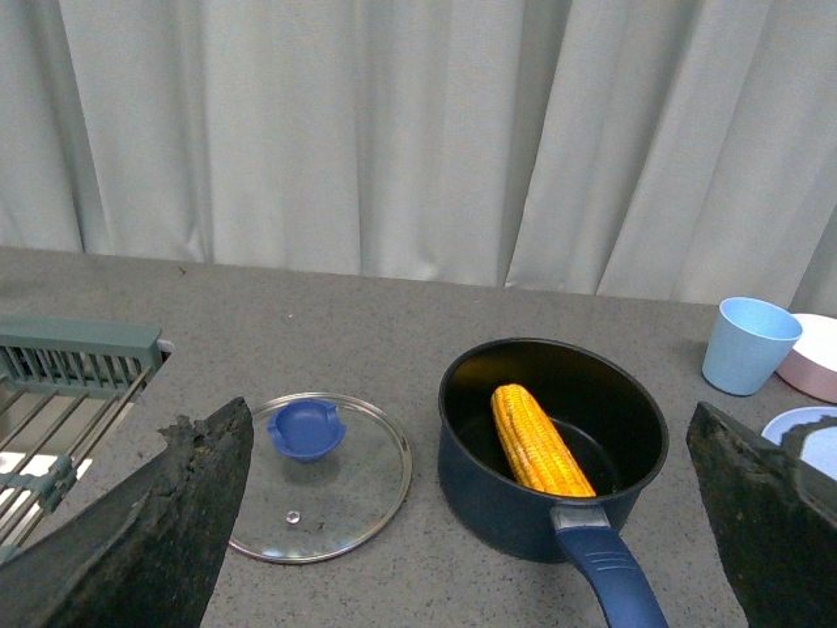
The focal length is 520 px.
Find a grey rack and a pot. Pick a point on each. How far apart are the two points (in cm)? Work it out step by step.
Grey rack: pixel (66, 380), depth: about 60.9 cm
Pot: pixel (523, 497), depth: about 33.4 cm
Gap across the image: about 48.4 cm
Depth gap = 60.9 - 33.4 = 27.5 cm
Straight-line distance = sqrt(gap across the image^2 + depth gap^2) = sqrt(48.4^2 + 27.5^2) = 55.7 cm
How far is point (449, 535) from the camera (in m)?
0.392
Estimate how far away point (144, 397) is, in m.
0.505
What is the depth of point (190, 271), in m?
0.701
